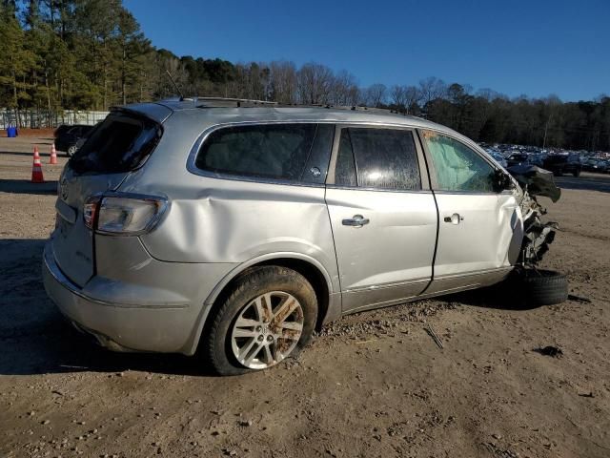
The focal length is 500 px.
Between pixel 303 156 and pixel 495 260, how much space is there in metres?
2.18

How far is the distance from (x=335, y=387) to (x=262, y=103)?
2.12 m

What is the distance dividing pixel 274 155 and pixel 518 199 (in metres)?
2.67

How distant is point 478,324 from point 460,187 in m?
1.24

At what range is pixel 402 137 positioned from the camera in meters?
3.92

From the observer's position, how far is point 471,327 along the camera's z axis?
438 centimetres

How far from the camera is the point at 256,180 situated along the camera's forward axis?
3.11m

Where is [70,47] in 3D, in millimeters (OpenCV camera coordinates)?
(-29612, -22885, 63281)

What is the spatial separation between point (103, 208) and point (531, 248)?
411 cm

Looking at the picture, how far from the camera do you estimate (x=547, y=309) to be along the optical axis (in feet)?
16.3

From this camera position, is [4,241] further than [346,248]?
Yes

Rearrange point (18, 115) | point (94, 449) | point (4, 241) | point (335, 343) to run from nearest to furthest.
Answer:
point (94, 449) < point (335, 343) < point (4, 241) < point (18, 115)

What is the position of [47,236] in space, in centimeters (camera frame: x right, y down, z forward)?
(-346, 10, 675)

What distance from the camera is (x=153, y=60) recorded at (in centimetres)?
7925

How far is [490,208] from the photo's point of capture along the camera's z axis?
4.33 meters

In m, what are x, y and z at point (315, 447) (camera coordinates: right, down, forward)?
(0.05, 1.16, 2.66)

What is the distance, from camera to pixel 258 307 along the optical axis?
3.19m

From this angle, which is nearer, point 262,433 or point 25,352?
point 262,433

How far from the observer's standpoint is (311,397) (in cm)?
312

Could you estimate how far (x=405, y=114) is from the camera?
456cm

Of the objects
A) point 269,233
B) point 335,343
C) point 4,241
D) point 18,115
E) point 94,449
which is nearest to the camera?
point 94,449

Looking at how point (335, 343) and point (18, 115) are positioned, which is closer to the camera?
point (335, 343)

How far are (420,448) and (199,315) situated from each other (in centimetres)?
144
